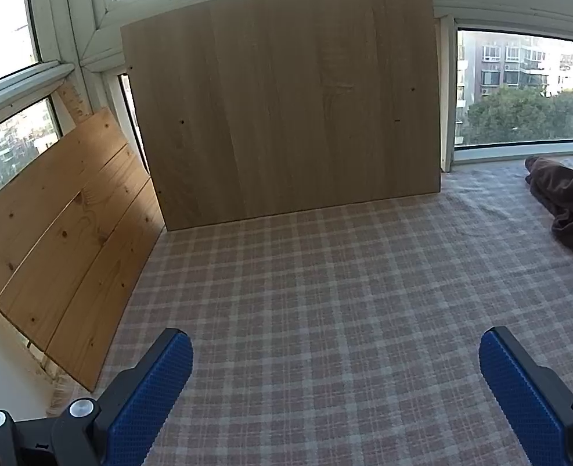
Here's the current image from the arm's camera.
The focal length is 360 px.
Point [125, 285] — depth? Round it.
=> Its depth is about 22 in.
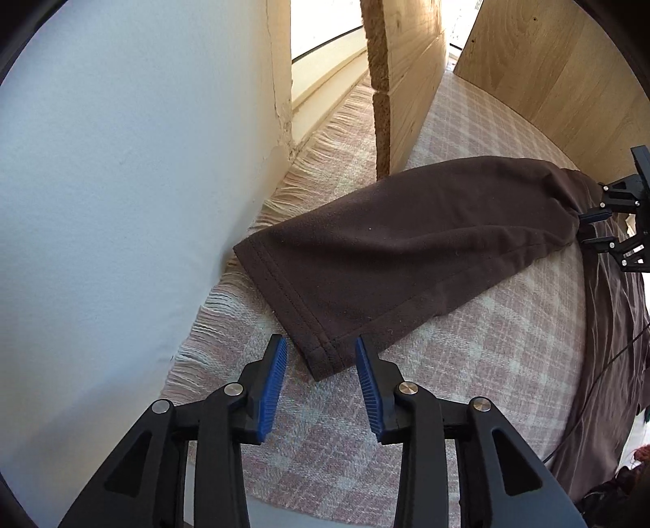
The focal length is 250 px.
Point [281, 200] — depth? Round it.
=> Its depth is about 6 in.
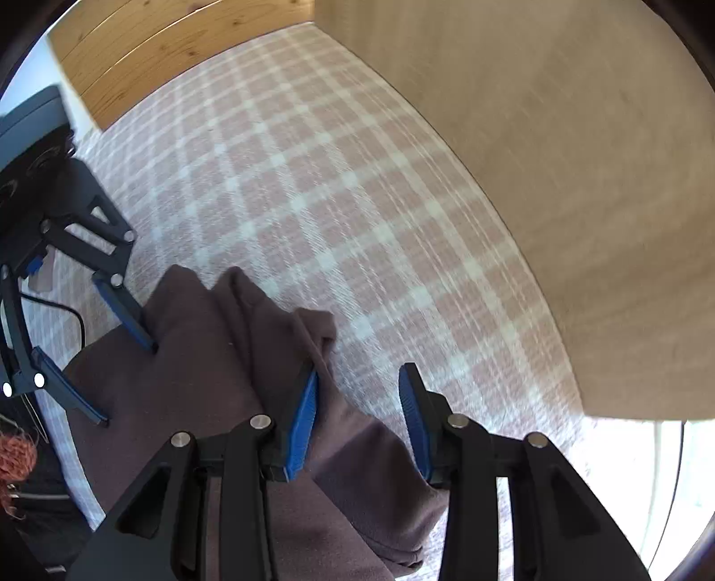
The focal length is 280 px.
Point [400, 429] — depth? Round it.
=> Its depth is about 8 in.
